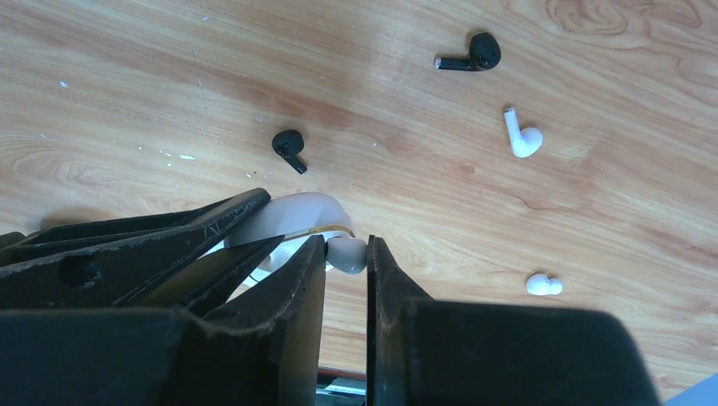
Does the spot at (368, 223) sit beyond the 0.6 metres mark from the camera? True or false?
false
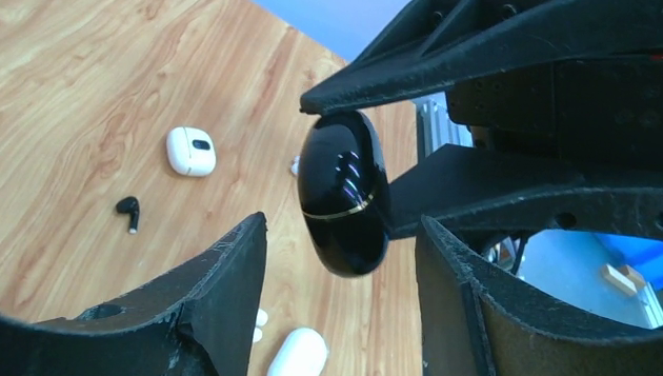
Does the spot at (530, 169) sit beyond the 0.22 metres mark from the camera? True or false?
false
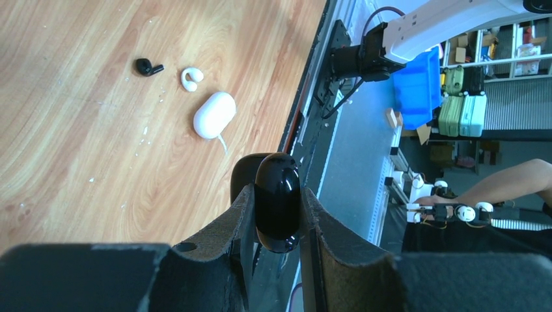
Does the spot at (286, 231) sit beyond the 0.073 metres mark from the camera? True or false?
true
